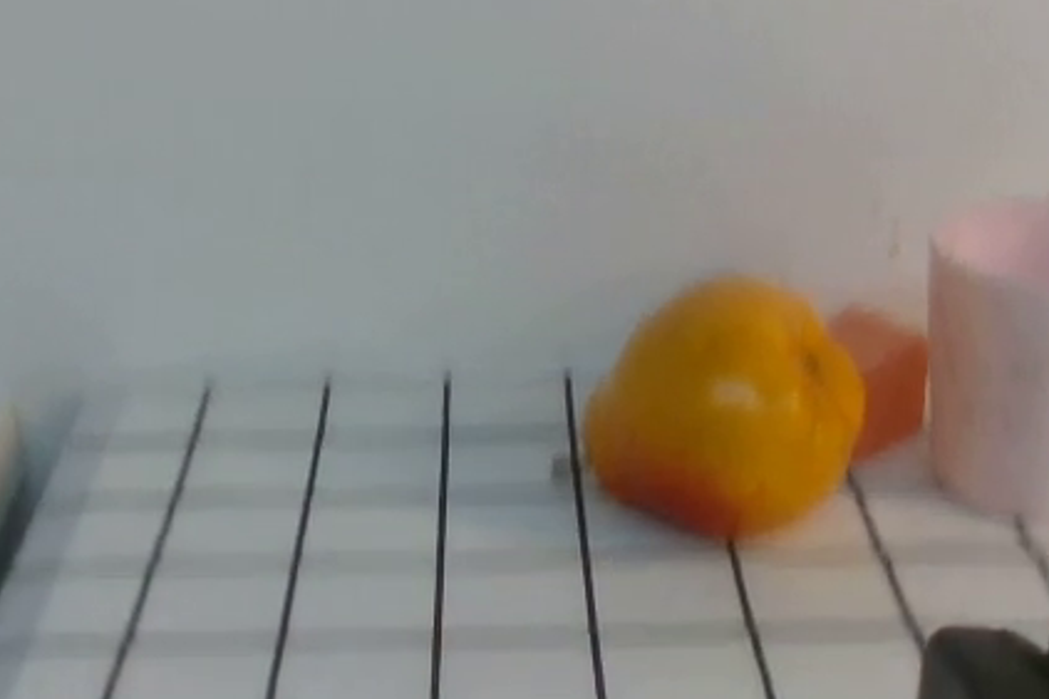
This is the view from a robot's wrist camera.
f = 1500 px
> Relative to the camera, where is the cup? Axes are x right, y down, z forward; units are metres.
(0.188, 0.000, 0.482)
